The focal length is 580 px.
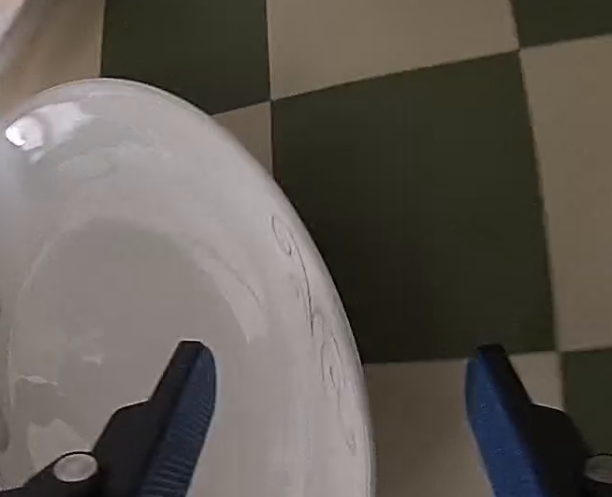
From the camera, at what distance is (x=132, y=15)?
8.05 inches

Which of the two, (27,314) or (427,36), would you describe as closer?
(427,36)

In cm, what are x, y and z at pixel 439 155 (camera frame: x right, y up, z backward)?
(3.6, 2.5, -15.3)

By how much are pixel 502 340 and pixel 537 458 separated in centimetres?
6.7

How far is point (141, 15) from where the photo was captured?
7.95 inches

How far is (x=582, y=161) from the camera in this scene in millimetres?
136

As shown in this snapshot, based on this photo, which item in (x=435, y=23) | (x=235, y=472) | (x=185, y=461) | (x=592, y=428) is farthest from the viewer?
(x=235, y=472)

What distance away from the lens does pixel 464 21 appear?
0.150 metres

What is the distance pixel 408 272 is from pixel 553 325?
0.042 metres

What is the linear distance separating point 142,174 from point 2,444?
0.145 metres

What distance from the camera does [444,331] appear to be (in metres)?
0.151

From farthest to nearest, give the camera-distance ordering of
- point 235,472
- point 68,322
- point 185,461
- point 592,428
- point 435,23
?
point 68,322
point 235,472
point 435,23
point 592,428
point 185,461

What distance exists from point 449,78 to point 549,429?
0.102m

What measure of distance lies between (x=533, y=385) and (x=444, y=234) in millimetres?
47

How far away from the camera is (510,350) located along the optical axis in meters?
0.144

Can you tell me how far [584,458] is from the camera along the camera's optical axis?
0.257 ft

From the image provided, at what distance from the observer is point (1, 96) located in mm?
240

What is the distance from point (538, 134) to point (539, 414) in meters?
0.081

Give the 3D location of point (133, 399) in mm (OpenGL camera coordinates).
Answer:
(-62, -54, -197)

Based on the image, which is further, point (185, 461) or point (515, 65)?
point (515, 65)

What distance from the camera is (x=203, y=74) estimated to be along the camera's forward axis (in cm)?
18.8

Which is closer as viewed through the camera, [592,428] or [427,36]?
[592,428]

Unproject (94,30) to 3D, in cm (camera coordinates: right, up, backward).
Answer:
(-8.8, 8.7, -21.3)
